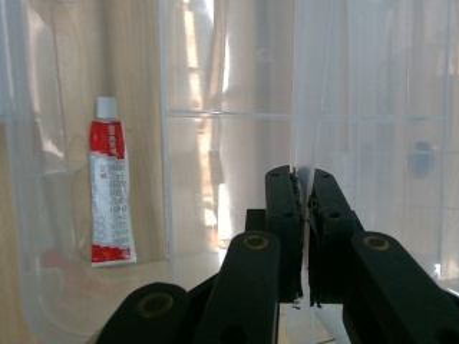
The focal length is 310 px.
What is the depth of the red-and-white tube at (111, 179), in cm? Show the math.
Actual span ≈ 13.3 cm
Edges: (110, 97), (114, 264)
Apparent span = √((114 − 110)² + (264 − 97)²) = 167 px
Distance from the camera = focal length × actual span ÷ apparent span = 310 × 13.3 ÷ 167 = 24.7 cm
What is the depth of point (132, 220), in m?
0.262
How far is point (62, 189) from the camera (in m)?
0.241
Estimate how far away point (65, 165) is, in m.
0.239
